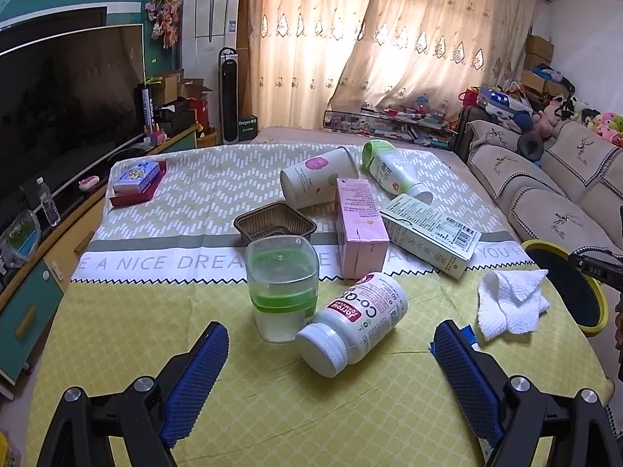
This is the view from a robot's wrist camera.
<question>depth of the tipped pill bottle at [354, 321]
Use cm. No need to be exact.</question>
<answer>approx. 18 centimetres</answer>
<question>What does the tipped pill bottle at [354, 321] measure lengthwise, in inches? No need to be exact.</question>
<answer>approx. 4 inches</answer>
